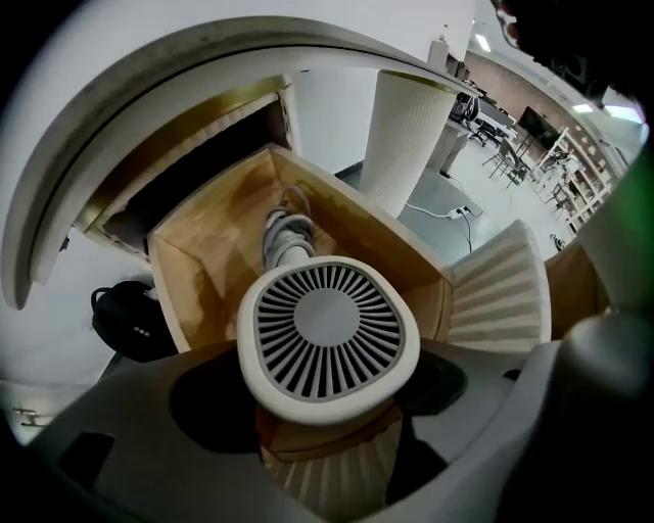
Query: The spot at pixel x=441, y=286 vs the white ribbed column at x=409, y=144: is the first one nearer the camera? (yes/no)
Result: yes
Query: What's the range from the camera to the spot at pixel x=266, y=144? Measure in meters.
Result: Its depth is about 0.197 meters.
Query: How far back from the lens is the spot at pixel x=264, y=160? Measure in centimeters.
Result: I'd say 19.6 centimeters.
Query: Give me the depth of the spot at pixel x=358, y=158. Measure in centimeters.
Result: 97.6 centimeters.
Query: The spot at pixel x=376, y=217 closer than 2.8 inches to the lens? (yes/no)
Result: no
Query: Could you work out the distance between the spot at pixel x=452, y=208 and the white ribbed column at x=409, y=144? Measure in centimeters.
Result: It comes to 77.8 centimeters.
